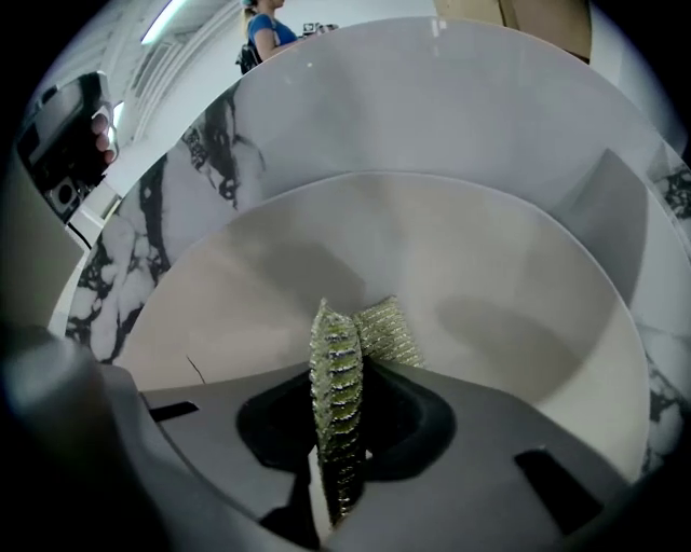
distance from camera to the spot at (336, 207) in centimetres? around 10.7 centimeters
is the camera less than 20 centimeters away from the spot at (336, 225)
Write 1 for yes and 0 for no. 1
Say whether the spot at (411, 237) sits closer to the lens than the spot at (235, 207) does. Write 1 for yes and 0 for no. 1
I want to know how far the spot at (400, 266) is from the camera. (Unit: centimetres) around 11.2 centimeters
